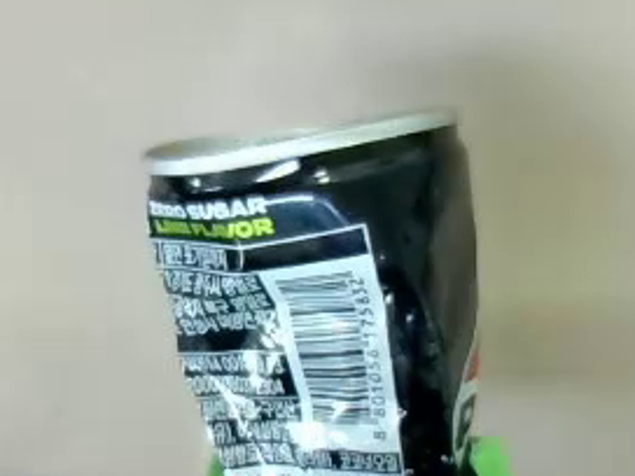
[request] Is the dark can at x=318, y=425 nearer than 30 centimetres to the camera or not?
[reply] Yep.
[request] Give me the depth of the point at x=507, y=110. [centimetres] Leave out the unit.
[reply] 26.9
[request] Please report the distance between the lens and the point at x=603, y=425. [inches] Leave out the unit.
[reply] 11.2
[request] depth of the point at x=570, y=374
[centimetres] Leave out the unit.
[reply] 28.3
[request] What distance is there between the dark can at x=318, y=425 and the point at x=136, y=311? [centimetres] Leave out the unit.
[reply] 19.6
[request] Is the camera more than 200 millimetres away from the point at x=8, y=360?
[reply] Yep.
